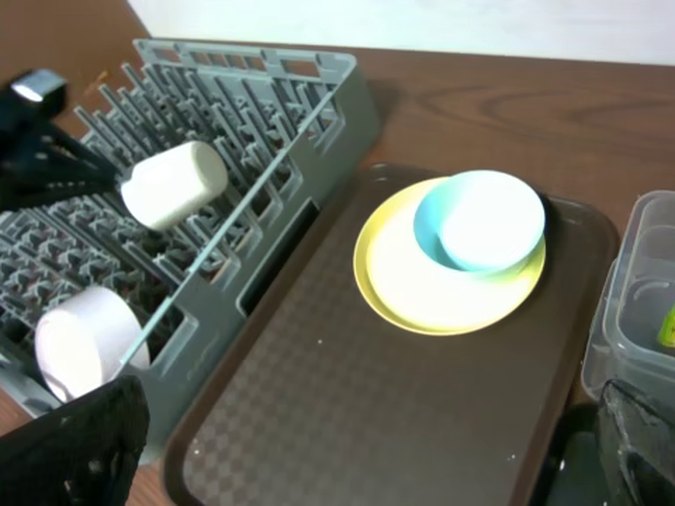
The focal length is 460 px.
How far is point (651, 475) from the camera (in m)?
0.08
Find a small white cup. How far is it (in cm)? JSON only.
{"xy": [90, 329], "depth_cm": 39.6}
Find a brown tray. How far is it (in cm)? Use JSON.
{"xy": [352, 412], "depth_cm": 39.8}
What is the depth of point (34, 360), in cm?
51.8
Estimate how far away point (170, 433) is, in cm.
43.0
